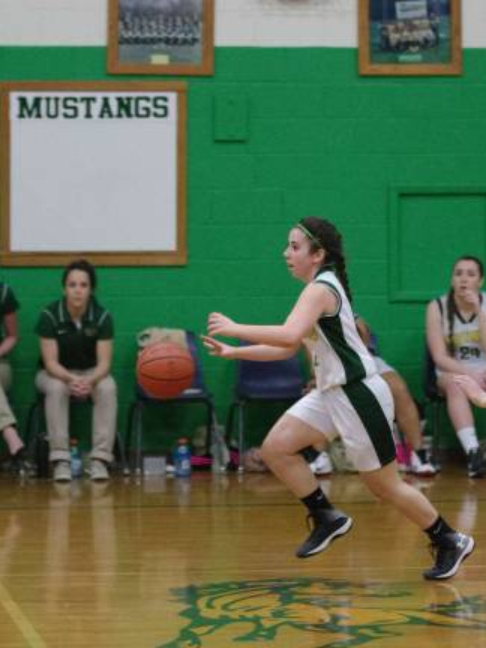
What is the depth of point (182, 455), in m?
15.974
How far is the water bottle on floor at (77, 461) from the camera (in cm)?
1588.4
